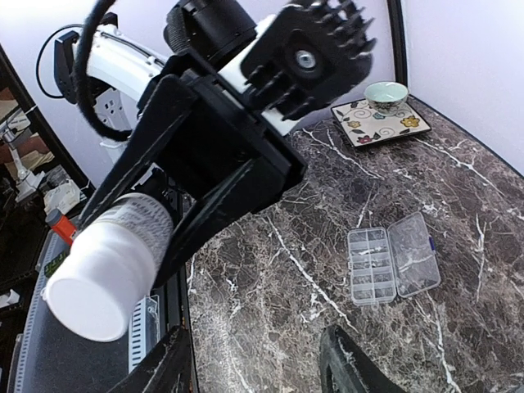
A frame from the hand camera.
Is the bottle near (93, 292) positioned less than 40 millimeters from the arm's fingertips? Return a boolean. False
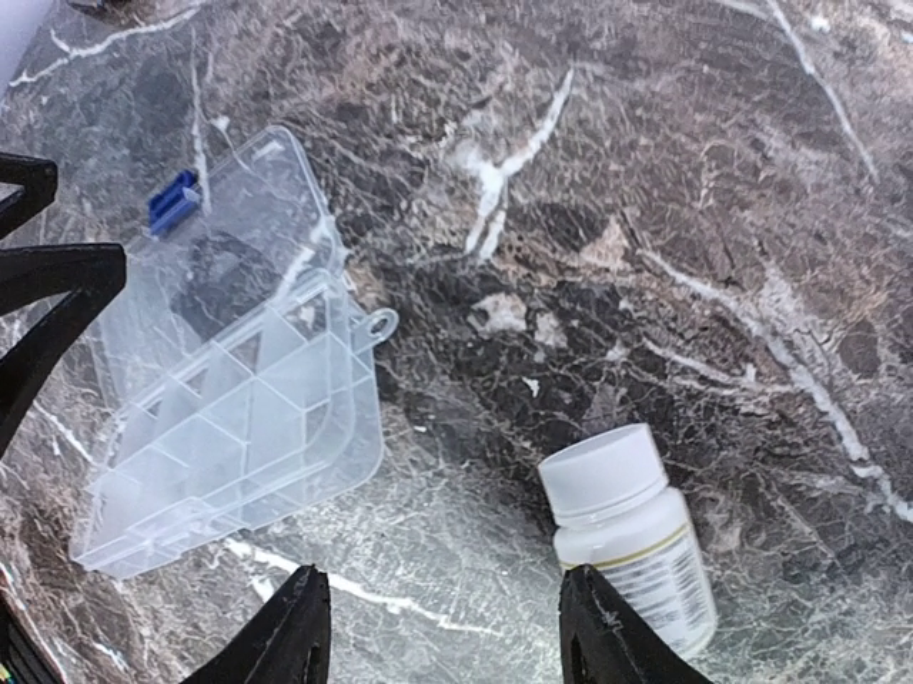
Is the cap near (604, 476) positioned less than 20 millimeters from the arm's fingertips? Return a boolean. False
